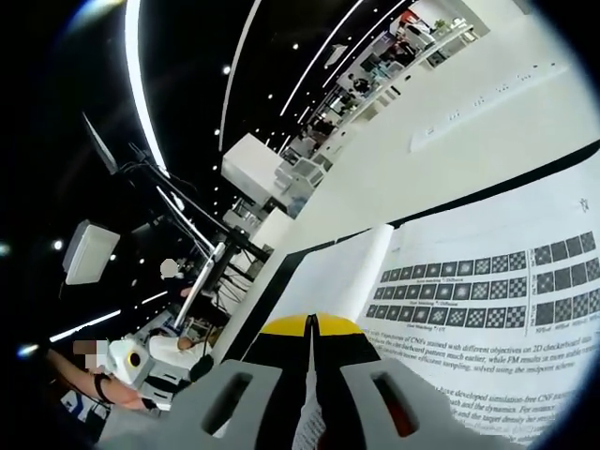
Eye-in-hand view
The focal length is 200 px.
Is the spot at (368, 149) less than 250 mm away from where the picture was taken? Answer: No.
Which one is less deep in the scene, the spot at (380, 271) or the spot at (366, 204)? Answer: The spot at (380, 271).
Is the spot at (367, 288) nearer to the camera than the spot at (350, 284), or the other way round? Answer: The spot at (367, 288).
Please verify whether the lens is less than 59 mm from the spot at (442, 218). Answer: No.
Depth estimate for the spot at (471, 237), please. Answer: About 71 mm.
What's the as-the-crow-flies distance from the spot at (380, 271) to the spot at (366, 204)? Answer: About 134 mm.
